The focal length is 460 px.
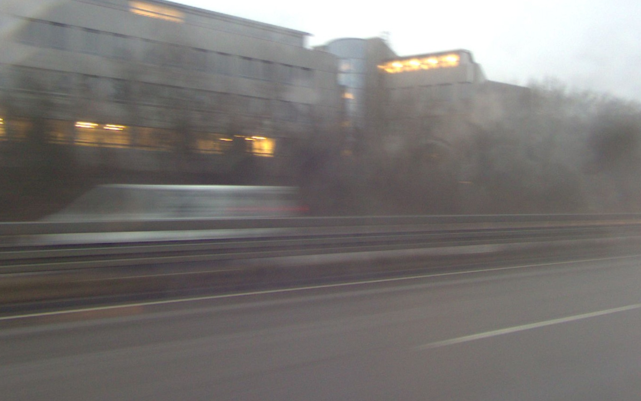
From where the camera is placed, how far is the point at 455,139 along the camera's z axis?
38835 mm

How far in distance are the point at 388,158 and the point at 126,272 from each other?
3202cm

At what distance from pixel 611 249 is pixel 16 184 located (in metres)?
26.7

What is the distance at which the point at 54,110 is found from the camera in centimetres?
2437

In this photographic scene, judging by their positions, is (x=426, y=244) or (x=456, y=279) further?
(x=426, y=244)

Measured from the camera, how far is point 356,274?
9361 millimetres

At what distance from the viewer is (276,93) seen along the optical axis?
31943mm

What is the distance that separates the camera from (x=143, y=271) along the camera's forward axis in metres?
8.78

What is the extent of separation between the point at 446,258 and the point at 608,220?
8.05 metres

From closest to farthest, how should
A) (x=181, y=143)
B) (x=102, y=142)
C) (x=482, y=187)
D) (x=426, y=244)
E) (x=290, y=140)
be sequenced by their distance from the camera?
(x=426, y=244) → (x=102, y=142) → (x=181, y=143) → (x=290, y=140) → (x=482, y=187)

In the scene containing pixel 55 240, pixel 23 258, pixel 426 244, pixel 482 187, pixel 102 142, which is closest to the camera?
pixel 23 258

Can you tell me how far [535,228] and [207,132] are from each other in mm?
22176

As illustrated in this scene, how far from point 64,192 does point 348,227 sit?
19.1 meters

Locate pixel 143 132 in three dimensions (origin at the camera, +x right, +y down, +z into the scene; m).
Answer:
(-9.38, -3.48, 24.24)

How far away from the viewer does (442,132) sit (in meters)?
38.9

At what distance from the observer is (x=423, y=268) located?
408 inches

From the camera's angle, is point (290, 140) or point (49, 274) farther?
point (290, 140)

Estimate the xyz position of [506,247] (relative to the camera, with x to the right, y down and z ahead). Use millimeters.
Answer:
(5469, 1331, 13694)

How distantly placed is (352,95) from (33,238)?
1354 inches

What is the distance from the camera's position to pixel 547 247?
1322 centimetres

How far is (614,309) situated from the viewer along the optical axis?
6.60 m

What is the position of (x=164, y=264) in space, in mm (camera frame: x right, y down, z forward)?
(-2734, 1072, 8066)

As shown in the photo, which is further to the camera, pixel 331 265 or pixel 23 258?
pixel 331 265
